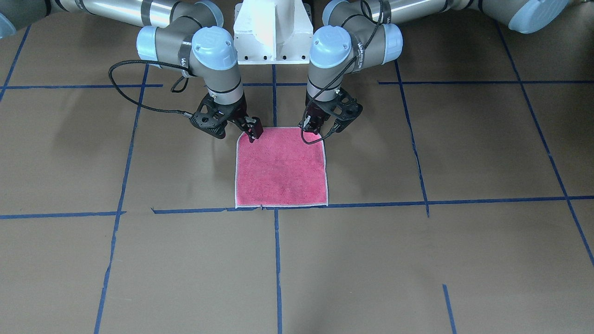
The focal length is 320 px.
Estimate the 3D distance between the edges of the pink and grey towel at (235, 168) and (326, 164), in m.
0.249
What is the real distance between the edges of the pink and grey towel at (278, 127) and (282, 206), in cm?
23.5
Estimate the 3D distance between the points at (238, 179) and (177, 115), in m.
0.273
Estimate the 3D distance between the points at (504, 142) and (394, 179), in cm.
36.9
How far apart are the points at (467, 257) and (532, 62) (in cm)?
73.2
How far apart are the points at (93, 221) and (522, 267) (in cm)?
107.2
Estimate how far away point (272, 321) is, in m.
0.726
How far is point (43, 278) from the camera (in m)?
0.742
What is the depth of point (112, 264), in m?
0.758
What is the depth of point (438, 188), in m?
0.881
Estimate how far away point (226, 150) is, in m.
0.891
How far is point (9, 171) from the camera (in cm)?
84.5
